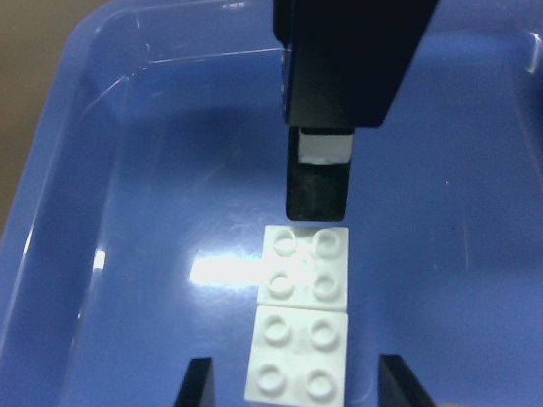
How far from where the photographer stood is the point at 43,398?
16.8cm

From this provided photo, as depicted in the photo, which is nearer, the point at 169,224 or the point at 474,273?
the point at 474,273

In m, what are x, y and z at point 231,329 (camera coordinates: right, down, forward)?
(-0.016, 0.050, 0.181)

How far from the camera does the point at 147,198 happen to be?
218mm

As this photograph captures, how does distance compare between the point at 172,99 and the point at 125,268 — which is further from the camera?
the point at 172,99

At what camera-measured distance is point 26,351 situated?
166mm

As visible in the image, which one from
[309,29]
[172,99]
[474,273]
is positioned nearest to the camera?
[309,29]

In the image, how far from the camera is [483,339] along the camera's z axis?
0.550ft

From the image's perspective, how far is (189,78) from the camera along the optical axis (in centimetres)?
25.5

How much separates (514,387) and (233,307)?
106mm

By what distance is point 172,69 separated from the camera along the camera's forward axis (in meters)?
0.26

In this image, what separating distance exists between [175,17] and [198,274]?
14.2cm

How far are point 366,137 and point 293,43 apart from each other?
0.424 feet

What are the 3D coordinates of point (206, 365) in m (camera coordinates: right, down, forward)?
(-0.021, 0.052, 0.147)

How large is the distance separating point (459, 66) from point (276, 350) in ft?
0.56

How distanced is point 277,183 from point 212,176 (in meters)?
0.03

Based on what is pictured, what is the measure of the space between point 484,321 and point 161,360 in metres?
0.12

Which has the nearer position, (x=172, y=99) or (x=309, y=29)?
(x=309, y=29)

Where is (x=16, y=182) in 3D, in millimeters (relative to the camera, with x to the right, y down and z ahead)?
(-132, -11, 235)

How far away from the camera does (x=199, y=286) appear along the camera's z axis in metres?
0.19

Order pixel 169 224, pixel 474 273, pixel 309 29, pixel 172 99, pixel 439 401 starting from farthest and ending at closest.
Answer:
pixel 172 99 > pixel 169 224 > pixel 474 273 > pixel 439 401 > pixel 309 29

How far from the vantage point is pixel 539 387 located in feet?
0.52

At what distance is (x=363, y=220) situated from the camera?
0.650 feet
